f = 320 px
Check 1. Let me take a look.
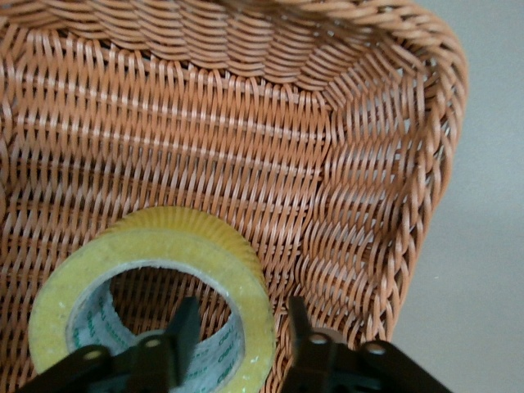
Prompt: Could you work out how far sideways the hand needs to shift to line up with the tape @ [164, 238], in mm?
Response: 31 mm to the left

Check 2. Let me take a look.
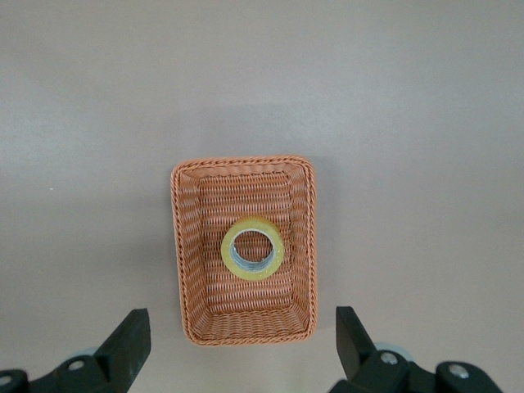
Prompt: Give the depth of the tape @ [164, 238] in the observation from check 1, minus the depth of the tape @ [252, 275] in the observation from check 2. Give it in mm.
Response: -436 mm

